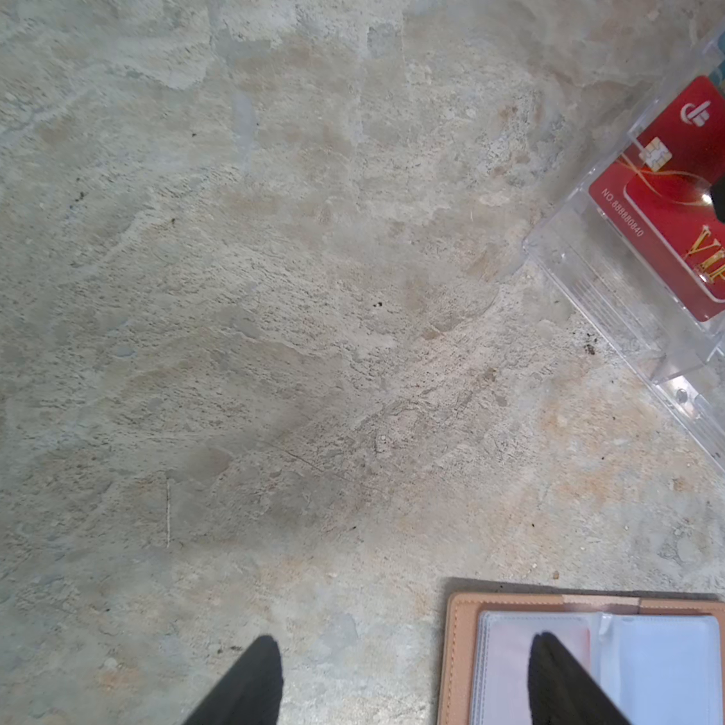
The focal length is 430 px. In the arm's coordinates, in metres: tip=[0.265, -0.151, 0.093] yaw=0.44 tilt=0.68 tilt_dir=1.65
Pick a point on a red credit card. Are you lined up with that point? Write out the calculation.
Red credit card: pixel (714, 260)
Where the gripper would land, going straight down: (341, 577)
Gap right in the picture ≈ 0.167 m
Gap up in the picture ≈ 0.131 m
Picture right, in the arm's axes = (cos(yaw), sin(yaw)) = (cos(0.44), sin(0.44)) = (0.905, 0.426)
Picture up, in the arm's axes = (-sin(yaw), cos(yaw)) = (-0.426, 0.905)
Move = gap right × picture right + gap up × picture up = 0.167 × (0.905, 0.426) + 0.131 × (-0.426, 0.905) = (0.095, 0.190) m
New position = tip + move = (0.265, -0.151) + (0.095, 0.190) = (0.360, 0.039) m
Length of the move = √(0.095² + 0.190²) = 0.212 m
Lined up (within 0.02 m)? 0.212 ≥ 0.02, so no
